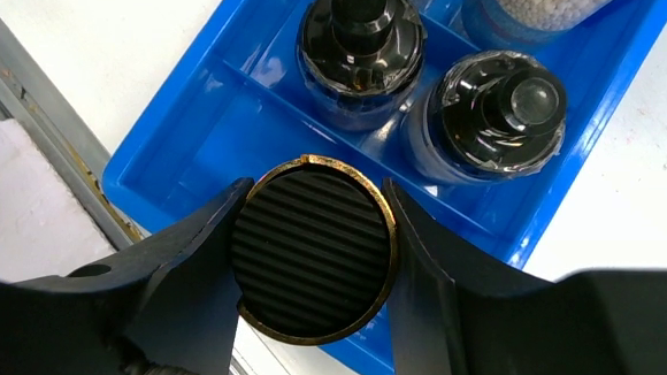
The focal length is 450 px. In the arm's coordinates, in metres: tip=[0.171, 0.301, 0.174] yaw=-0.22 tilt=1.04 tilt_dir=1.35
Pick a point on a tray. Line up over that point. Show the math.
Tray: pixel (232, 114)
Spot straight below the gripper: (316, 191)
Offset right in the picture ~ -0.064 m
Offset up in the picture ~ 0.057 m
Picture right, in the arm's axes = (cos(yaw), sin(yaw)) = (cos(-0.22), sin(-0.22)) = (0.976, -0.218)
Picture up, in the arm's axes = (-sin(yaw), cos(yaw)) = (0.218, 0.976)
Move = offset right * picture right + offset up * picture up = -0.064 * (0.976, -0.218) + 0.057 * (0.218, 0.976) = (-0.050, 0.070) m
New position = tip + move = (0.171, 0.301) + (-0.050, 0.070) = (0.121, 0.371) m
Distance to move = sqrt((-0.050)**2 + 0.070**2) = 0.086 m
Lined up before the move (within 0.02 m)? 0.086 >= 0.02, so no
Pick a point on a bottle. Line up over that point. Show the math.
Bottle: pixel (362, 33)
Spot straight below the gripper: (316, 191)
Offset right in the picture ~ 0.017 m
Offset up in the picture ~ 0.059 m
Picture right, in the arm's axes = (cos(yaw), sin(yaw)) = (cos(-0.22), sin(-0.22)) = (0.976, -0.218)
Picture up, in the arm's axes = (-sin(yaw), cos(yaw)) = (0.218, 0.976)
Move = offset right * picture right + offset up * picture up = 0.017 * (0.976, -0.218) + 0.059 * (0.218, 0.976) = (0.029, 0.054) m
New position = tip + move = (0.171, 0.301) + (0.029, 0.054) = (0.200, 0.355) m
Distance to move = sqrt(0.029**2 + 0.054**2) = 0.061 m
Lined up before the move (within 0.02 m)? 0.061 >= 0.02, so no
